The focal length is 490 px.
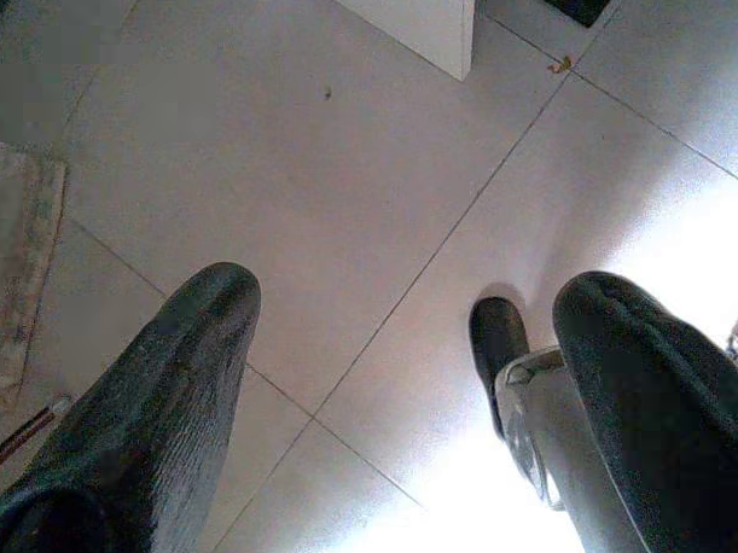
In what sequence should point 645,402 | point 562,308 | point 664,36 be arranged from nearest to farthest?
point 645,402, point 562,308, point 664,36

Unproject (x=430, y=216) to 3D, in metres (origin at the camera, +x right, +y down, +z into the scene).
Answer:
(0.078, -0.076, 0.623)

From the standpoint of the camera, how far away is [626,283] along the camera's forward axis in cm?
9.2

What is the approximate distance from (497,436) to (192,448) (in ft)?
1.97

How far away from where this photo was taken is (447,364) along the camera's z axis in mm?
625

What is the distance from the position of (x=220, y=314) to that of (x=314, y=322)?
0.58 m

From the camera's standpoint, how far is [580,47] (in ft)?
1.90

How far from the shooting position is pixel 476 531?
624mm

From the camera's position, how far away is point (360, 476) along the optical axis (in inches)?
25.74

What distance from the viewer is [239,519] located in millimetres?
693

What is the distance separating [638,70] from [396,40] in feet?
0.96

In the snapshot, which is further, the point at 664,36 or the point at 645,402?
the point at 664,36

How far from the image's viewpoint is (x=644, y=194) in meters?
0.58

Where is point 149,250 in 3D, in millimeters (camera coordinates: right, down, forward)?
(-312, -37, 697)

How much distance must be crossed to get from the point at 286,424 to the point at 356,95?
17.59 inches

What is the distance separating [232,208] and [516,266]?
0.38 meters

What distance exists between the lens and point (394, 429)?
640 millimetres

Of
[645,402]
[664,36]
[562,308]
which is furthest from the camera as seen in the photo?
[664,36]

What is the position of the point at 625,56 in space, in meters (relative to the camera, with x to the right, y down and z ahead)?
(0.303, -0.261, 0.571)

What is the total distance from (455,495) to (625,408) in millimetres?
613

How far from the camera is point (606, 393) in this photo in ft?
0.27

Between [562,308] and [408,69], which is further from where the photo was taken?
[408,69]

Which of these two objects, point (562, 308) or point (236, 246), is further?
point (236, 246)
